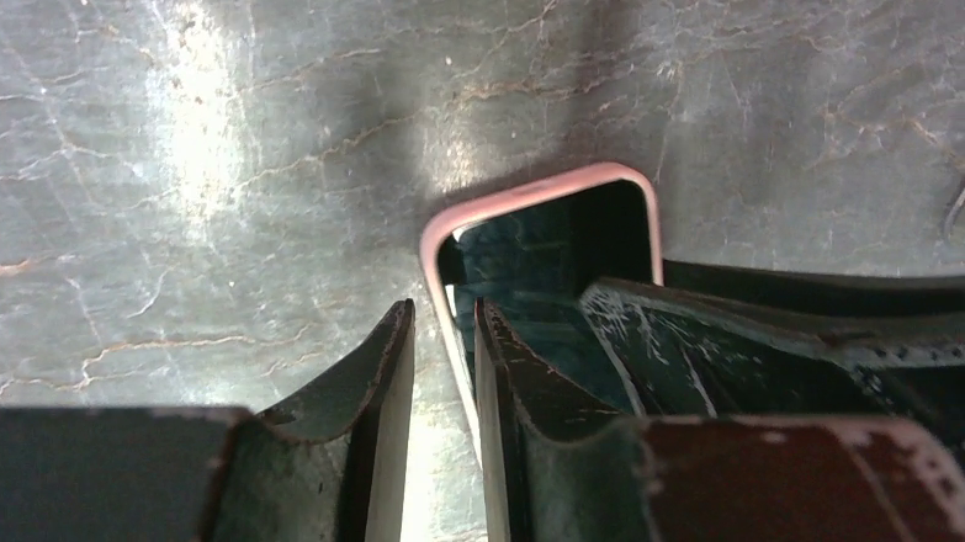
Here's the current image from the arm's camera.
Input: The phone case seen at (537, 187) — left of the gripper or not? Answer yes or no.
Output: no
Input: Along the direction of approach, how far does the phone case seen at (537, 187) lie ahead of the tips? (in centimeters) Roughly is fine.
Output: about 4 centimeters
